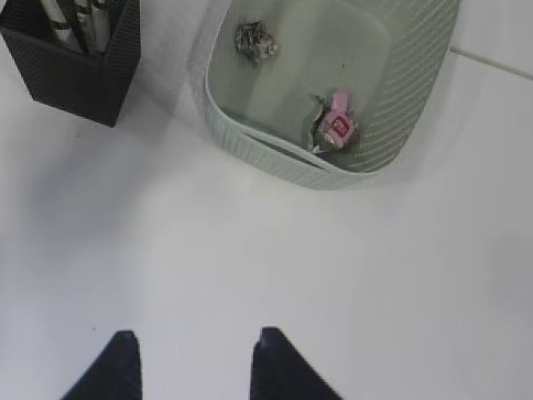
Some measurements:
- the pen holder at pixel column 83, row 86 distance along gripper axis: 303 millimetres.
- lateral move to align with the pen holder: Left by 74 millimetres.
